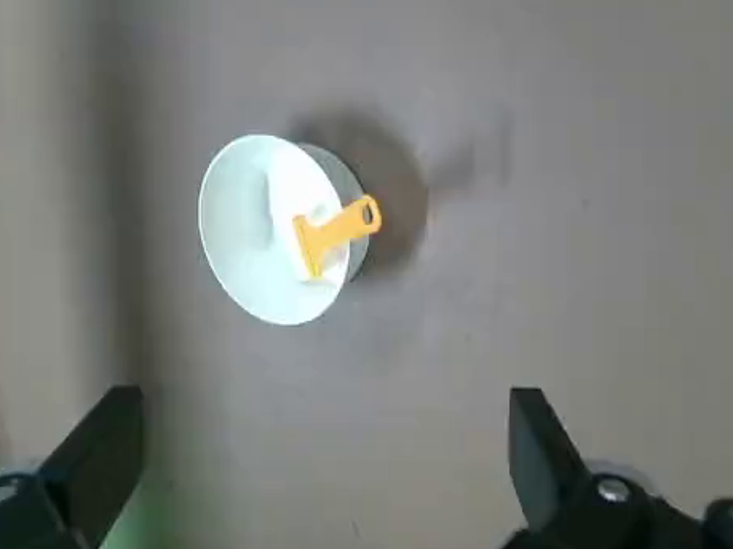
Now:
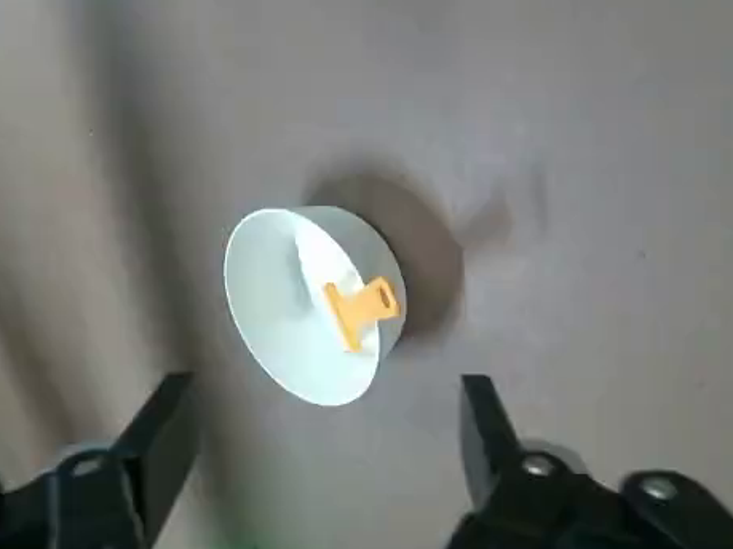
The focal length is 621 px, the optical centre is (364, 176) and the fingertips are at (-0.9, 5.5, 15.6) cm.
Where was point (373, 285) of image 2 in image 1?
[356, 205]
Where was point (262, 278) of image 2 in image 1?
[234, 209]
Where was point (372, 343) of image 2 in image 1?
[335, 272]
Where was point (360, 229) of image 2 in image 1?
[335, 164]
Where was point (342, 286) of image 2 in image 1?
[313, 217]
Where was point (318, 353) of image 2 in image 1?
[276, 283]
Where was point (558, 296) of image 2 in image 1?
[509, 238]
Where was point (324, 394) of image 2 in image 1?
[283, 315]
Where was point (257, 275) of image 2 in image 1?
[230, 205]
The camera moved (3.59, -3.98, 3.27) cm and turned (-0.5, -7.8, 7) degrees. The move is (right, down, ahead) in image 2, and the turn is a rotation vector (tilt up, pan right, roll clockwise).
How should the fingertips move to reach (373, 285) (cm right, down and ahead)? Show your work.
Match in image 1: (356, 205)
Lens distortion: small
With the camera's turn undone = (356, 205) rotated by (0.5, 7.8, -7) degrees = (444, 195)
Disparity in y = 195 - 285 = -90 px
Pixels from centre = 195 - 176 = 19 px
Depth = (focal length * move down - pixels from centre * move ahead) / disparity = (621 * (-3.98) - 19 * 3.27) / (-90) = (-2471.58 - 62.13) / (-90) = -2533.71 / (-90) = 28.2 cm
Right of the camera = (x - centre x) * depth / focal length = (373 - 364) * 28.2 / 621 = 0.4 cm
Down from the camera = (y - centre y) * depth / focal length = (285 - 176) * 28.2 / 621 = 4.9 cm
Offset = (right, down, depth) - fingertips = (0.4, 4.9, 28.2) - (-0.9, 5.5, 15.6) = (1.3, -0.6, 12.6) cm
Between the fingers? no
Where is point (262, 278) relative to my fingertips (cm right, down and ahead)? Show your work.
Match in image 1: (234, 209)
Lens distortion: small
With the camera's turn undone = (234, 209) rotated by (0.5, 7.8, -7) degrees = (325, 213)
Disparity in y = 213 - 278 = -65 px
Pixels from centre = 213 - 176 = 37 px
Depth = (focal length * move down - pixels from centre * move ahead) / disparity = (621 * (-3.98) - 37 * 3.27) / (-65) = (-2471.58 - 120.99) / (-65) = -2592.57 / (-65) = 39.9 cm
Right of the camera = (x - centre x) * depth / focal length = (262 - 364) * 39.9 / 621 = -6.6 cm
Down from the camera = (y - centre y) * depth / focal length = (278 - 176) * 39.9 / 621 = 6.6 cm
Offset = (right, down, depth) - fingertips = (-6.6, 6.6, 39.9) - (-0.9, 5.5, 15.6) = (-5.7, 1.1, 24.3) cm
Between the fingers? no
